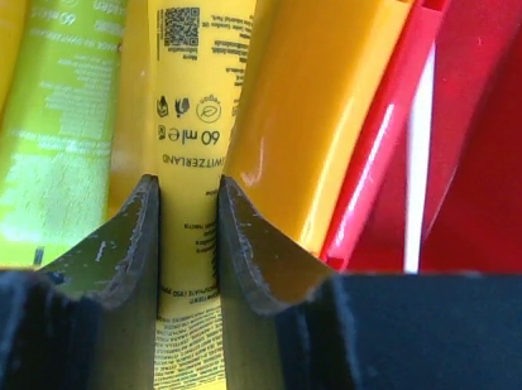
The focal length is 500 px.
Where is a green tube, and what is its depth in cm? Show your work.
Position in the image: (72, 44)
Endpoints: (21, 42), (119, 61)
Size in the image = √((119 − 21)² + (61 − 42)²) = 100 px
Physical size ≈ 3.3 cm
Distance from the camera = focal length × physical size ÷ size in the image = 500 × 3.3 ÷ 100 = 16.5 cm
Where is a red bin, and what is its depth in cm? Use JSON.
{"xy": [508, 70], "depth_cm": 23.6}
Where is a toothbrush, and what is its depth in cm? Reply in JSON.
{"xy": [418, 152], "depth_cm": 21.1}
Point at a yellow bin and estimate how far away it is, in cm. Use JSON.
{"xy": [331, 6], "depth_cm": 16.4}
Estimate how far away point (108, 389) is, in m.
0.058
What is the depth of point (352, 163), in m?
0.153
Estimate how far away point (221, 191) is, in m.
0.129
